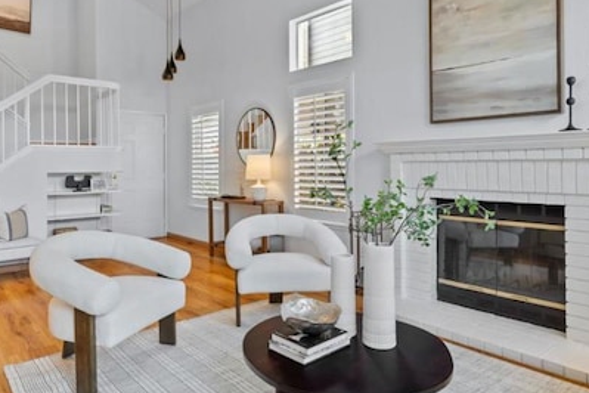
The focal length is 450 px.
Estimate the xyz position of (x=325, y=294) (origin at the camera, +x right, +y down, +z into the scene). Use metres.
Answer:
(0.27, 0.91, 4.24)

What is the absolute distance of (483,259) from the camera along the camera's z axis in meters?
3.59

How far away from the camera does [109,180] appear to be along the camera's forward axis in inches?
242

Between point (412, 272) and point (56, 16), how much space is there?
22.0 ft

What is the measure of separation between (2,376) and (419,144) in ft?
10.6

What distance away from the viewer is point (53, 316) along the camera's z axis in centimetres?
239

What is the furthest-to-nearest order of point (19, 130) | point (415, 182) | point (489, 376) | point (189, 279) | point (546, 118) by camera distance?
point (19, 130)
point (189, 279)
point (415, 182)
point (546, 118)
point (489, 376)

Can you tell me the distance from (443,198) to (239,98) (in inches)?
120

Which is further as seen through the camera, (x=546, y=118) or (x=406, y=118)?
(x=406, y=118)

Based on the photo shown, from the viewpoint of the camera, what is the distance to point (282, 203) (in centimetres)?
518

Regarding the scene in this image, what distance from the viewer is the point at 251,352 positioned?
1.98 m

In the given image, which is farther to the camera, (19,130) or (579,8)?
(19,130)

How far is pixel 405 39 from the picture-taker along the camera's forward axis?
154 inches

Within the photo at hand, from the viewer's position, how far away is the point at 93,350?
7.44 feet

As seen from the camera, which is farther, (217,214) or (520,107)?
(217,214)

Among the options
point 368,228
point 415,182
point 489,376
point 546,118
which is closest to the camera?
point 368,228

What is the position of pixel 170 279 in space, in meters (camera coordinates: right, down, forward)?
(-0.80, 0.53, 2.85)

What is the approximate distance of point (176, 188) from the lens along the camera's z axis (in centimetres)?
693

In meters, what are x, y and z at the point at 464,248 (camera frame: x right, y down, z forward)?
(1.34, 0.41, 3.70)

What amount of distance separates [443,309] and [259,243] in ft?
7.89

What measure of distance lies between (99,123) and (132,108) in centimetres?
61

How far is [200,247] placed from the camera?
246 inches

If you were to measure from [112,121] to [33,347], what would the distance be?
3828mm
